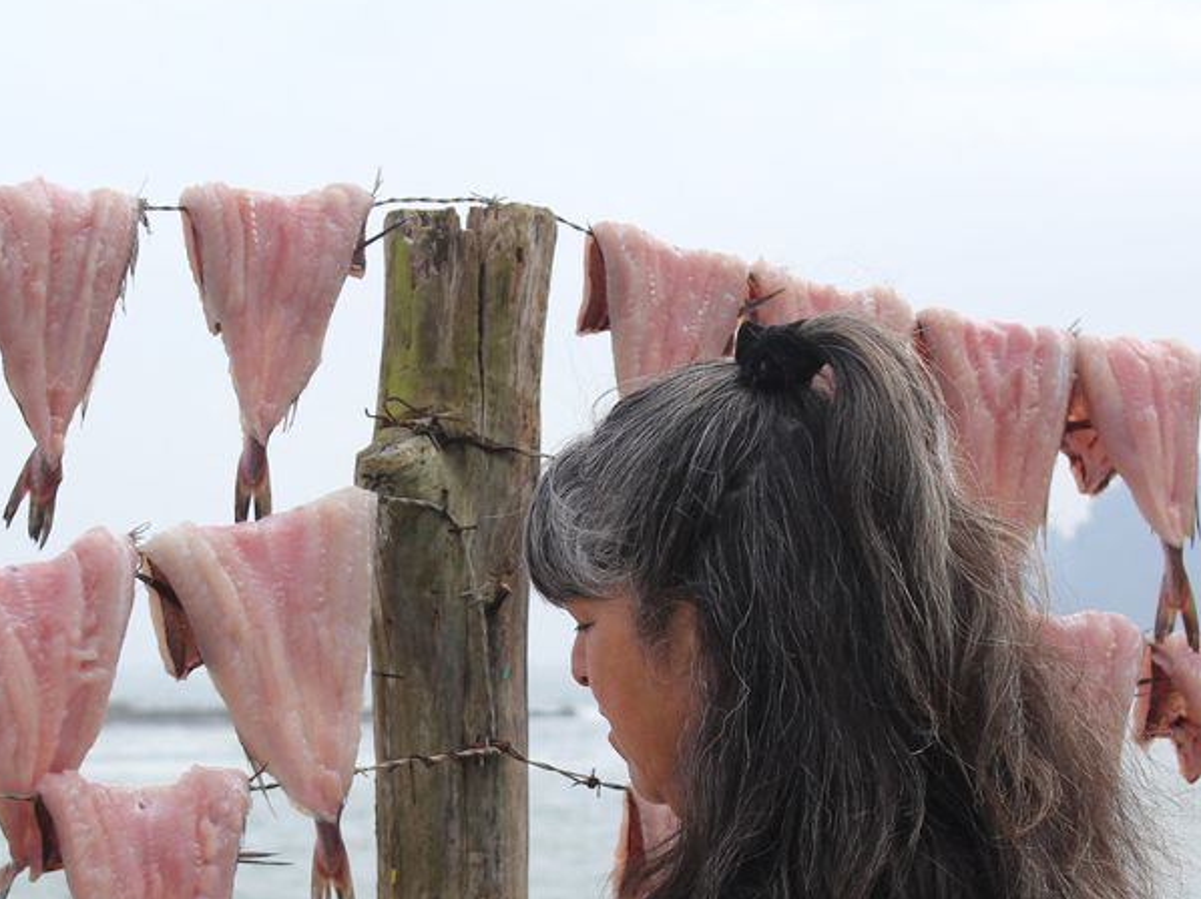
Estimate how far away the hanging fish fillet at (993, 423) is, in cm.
289.5
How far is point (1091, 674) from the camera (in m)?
2.904
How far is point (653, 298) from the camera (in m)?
2.725
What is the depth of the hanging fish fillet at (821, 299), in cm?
282.2
